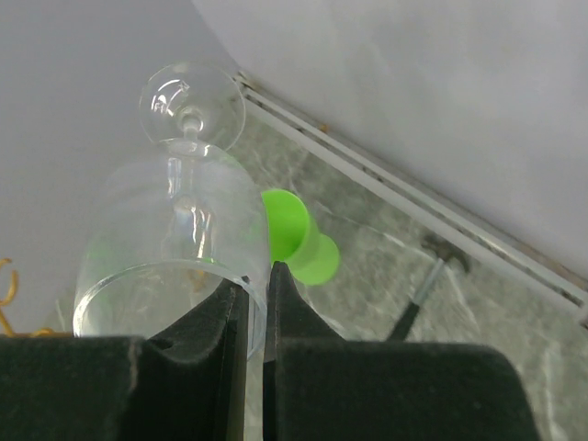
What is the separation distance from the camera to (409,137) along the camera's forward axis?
481mm

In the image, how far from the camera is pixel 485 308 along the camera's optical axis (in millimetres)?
484

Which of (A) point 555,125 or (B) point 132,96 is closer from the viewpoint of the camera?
(A) point 555,125

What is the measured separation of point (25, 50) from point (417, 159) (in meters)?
0.498

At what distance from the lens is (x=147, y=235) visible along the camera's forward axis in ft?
0.393

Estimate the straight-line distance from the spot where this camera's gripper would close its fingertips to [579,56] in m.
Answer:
0.216

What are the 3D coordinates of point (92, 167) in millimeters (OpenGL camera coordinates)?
(-318, 83, -610)

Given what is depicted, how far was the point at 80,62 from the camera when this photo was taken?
506 mm

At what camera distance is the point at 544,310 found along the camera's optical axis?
46.4 centimetres

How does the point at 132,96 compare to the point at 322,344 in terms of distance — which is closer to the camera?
the point at 322,344

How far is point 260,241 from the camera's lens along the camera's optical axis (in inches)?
5.42

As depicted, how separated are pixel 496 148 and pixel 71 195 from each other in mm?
588

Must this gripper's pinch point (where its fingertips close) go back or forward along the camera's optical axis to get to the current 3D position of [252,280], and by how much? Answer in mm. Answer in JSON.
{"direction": "back", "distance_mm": 30}

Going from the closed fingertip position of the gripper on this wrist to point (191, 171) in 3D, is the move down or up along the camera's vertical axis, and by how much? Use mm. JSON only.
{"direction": "up", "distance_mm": 36}

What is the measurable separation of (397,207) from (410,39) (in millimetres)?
280

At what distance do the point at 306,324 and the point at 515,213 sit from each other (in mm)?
465

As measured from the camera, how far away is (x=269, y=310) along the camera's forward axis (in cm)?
9.9

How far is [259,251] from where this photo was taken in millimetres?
133

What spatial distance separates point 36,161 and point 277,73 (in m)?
0.369

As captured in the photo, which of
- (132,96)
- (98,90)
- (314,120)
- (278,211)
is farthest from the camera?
(314,120)

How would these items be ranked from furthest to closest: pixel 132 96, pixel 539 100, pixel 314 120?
pixel 314 120 > pixel 132 96 > pixel 539 100

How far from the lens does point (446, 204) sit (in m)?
0.561

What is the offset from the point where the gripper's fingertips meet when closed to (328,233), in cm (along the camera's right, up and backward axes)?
(6.1, -0.1, -42.3)

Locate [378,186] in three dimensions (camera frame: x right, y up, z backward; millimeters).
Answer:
(120, 48, -582)

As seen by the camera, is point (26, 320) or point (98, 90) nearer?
point (98, 90)

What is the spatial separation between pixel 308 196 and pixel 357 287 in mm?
153

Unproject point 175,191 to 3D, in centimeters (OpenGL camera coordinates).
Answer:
(-4.0, 1.0, -13.2)
